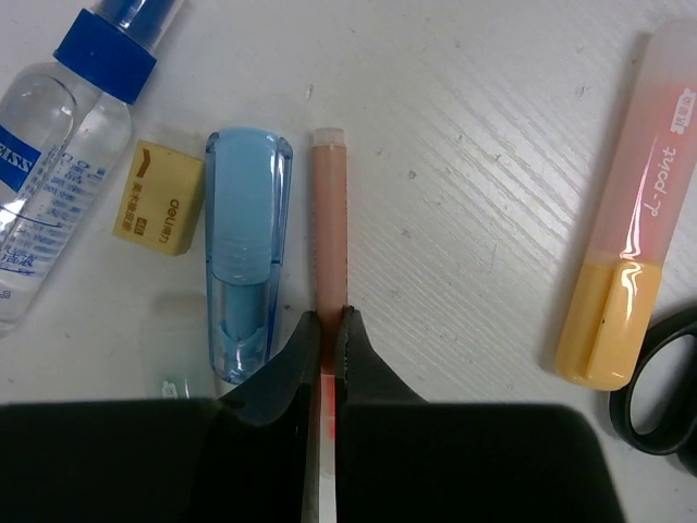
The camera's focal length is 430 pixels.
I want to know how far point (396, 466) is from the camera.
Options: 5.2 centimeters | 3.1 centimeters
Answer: 3.1 centimeters
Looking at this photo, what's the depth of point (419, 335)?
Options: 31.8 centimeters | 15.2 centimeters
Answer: 15.2 centimeters
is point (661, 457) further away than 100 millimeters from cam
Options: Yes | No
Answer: Yes
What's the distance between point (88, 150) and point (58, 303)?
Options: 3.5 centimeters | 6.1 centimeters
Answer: 6.1 centimeters
